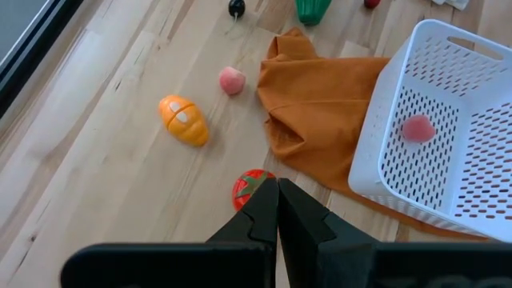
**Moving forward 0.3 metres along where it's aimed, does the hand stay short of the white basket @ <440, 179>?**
No.

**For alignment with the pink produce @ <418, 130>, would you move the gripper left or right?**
Right!

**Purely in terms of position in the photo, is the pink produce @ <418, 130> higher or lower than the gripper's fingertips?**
In the photo, the pink produce @ <418, 130> appears higher than the gripper's fingertips.

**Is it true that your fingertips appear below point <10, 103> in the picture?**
Yes.

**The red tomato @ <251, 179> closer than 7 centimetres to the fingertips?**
No.

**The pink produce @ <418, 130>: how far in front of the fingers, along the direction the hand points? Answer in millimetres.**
I'd say 193 millimetres.

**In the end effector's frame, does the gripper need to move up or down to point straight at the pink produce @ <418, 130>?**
In the tool frame, pointing straight at the pink produce @ <418, 130> requires the gripper to move down.

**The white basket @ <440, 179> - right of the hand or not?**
Yes.

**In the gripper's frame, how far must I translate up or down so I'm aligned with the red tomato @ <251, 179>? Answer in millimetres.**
The up/down move of the end effector in its own frame that lines it up with the red tomato @ <251, 179> is 67 millimetres down.

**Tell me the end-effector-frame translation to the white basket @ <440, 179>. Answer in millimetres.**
Shift 211 millimetres to the right, 89 millimetres down and 183 millimetres forward.

